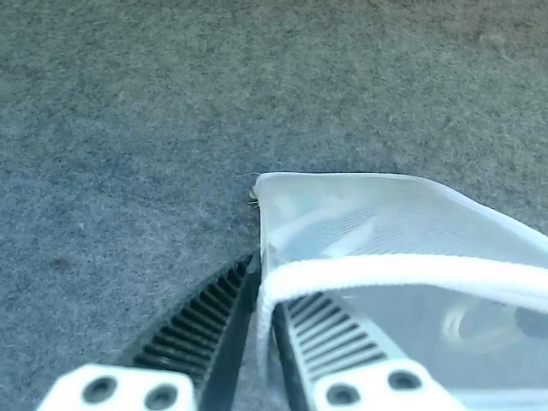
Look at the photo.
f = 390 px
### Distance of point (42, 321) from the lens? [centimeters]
24.7

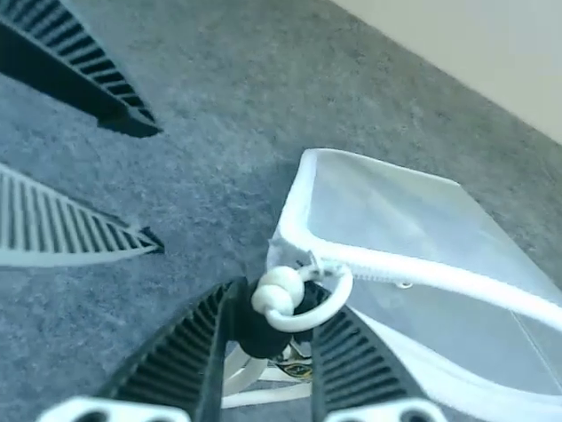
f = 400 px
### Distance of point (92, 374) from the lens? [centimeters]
20.4

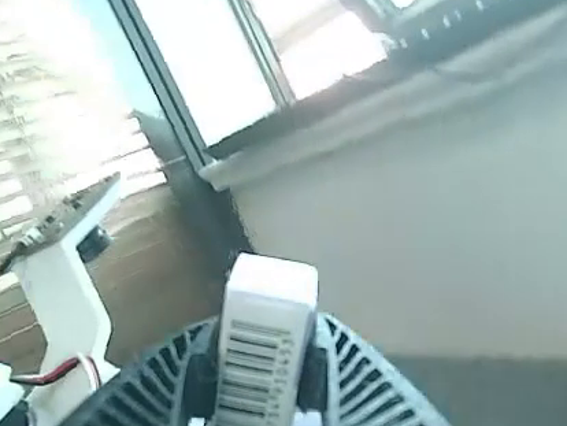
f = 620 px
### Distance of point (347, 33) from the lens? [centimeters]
114.9

